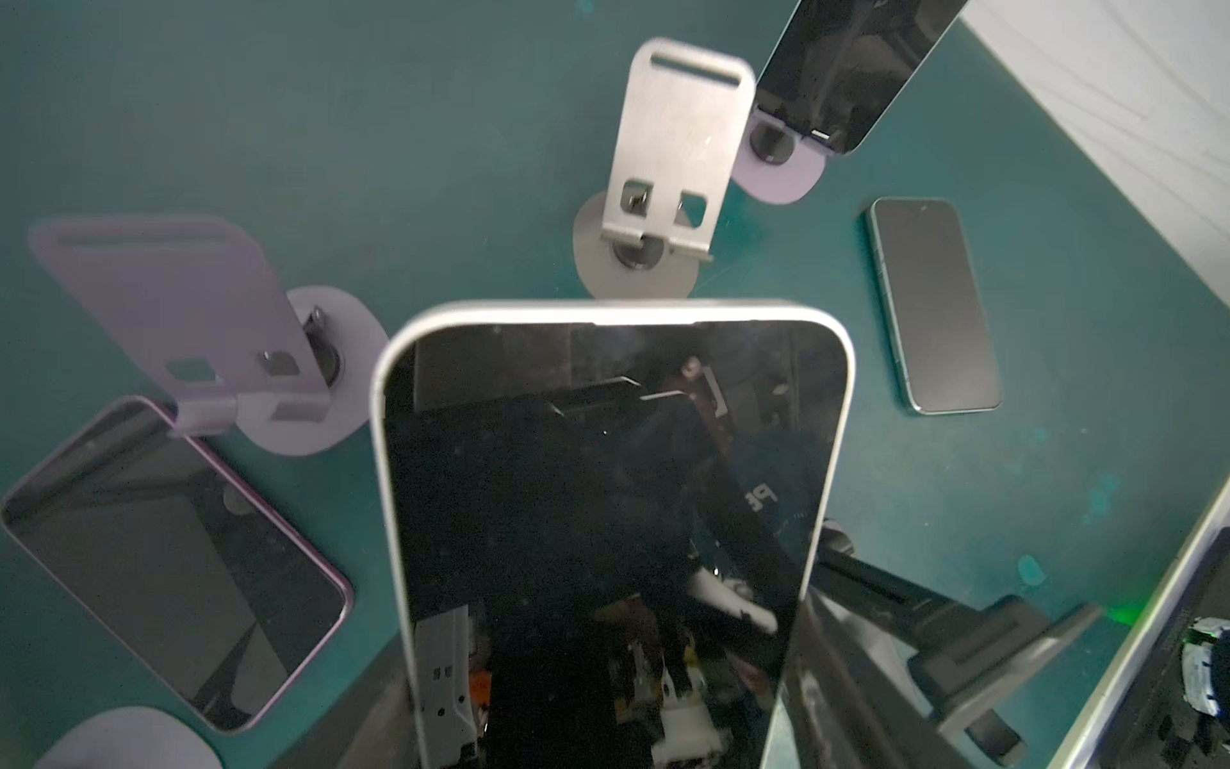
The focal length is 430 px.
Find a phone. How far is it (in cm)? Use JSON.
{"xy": [933, 308], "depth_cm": 29.9}
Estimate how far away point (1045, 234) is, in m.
0.339
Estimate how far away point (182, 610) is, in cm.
19.7
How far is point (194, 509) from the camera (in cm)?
20.6
